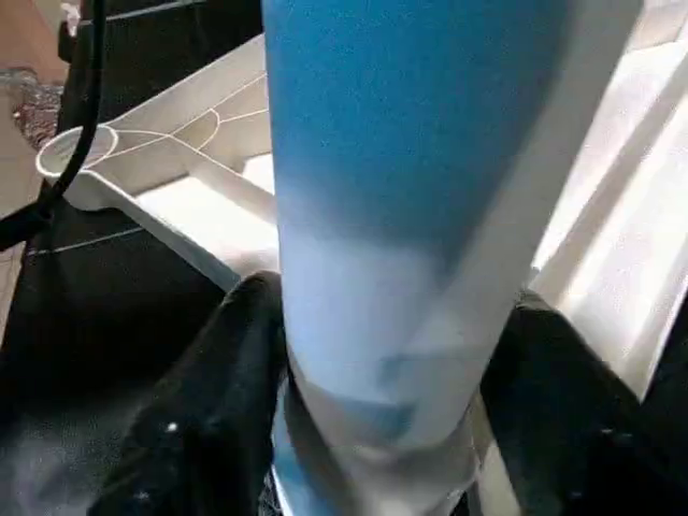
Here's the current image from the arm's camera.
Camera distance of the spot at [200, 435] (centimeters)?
6
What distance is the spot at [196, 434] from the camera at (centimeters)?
6
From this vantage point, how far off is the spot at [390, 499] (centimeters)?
9
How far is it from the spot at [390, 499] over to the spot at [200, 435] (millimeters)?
52
